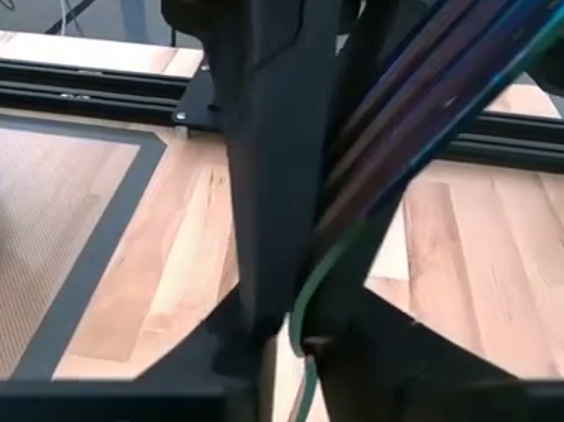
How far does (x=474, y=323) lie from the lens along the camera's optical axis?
0.353 metres

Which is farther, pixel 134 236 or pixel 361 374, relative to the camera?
pixel 134 236

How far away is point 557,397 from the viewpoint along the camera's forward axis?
0.036 metres

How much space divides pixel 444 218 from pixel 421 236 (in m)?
0.035

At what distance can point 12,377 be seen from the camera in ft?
0.957

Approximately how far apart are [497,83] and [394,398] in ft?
0.139

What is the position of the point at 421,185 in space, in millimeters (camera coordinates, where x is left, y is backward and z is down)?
(-130, -466, -24)

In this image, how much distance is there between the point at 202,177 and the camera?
0.446 meters

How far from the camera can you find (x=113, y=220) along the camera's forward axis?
0.398 metres

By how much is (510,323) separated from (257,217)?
1.117ft

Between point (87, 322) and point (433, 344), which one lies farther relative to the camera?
point (87, 322)

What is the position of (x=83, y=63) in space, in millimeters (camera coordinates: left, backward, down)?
(246, -582, -182)

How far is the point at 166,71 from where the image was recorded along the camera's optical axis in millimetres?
576

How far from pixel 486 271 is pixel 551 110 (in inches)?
10.61

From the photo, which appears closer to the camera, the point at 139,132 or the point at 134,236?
the point at 134,236

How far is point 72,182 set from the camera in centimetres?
42.7

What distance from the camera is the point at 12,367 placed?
0.973ft

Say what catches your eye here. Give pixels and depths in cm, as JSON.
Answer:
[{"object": "iridescent metal fork", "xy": [445, 66], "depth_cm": 6.9}]
